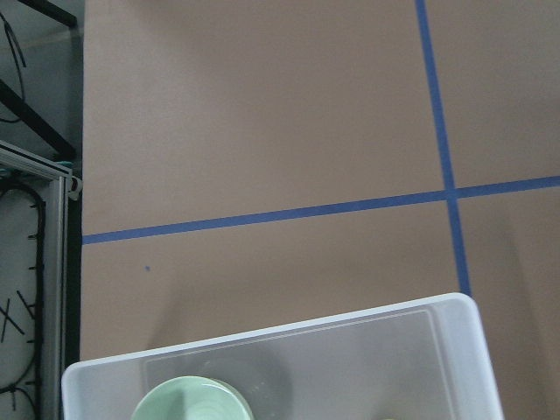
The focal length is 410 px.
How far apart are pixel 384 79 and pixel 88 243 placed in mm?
363

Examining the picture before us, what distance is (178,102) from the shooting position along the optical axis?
0.458 metres

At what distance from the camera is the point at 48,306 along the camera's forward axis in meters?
1.046

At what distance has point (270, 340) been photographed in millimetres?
398

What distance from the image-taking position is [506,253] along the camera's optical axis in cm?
38.5

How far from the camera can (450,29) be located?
1.412ft

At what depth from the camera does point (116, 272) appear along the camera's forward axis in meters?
0.432

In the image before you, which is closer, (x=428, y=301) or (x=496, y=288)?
(x=428, y=301)

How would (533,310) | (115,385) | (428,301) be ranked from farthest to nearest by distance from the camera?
1. (115,385)
2. (533,310)
3. (428,301)

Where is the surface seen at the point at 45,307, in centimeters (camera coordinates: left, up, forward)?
(60.4, -24.5, 104.7)

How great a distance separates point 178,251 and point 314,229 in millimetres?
144

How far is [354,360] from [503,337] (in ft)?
0.451

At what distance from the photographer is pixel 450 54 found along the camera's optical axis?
1.397 feet

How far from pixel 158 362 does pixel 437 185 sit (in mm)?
329

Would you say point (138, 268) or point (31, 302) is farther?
point (31, 302)

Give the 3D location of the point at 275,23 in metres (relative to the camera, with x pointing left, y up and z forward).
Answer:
(0.006, 0.214, 0.459)

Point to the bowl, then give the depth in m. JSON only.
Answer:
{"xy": [188, 402], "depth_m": 0.391}

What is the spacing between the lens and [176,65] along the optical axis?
0.466 meters
